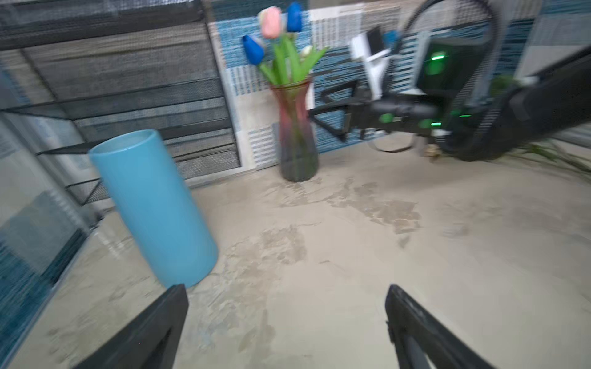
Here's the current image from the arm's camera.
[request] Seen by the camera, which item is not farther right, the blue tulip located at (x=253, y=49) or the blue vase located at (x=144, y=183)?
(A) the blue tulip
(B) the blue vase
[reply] (B) the blue vase
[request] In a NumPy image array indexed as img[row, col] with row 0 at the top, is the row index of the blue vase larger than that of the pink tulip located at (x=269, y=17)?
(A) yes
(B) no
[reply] (A) yes
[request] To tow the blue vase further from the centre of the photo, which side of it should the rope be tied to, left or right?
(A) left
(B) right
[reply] (A) left
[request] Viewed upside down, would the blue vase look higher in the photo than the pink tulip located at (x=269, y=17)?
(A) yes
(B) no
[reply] (A) yes
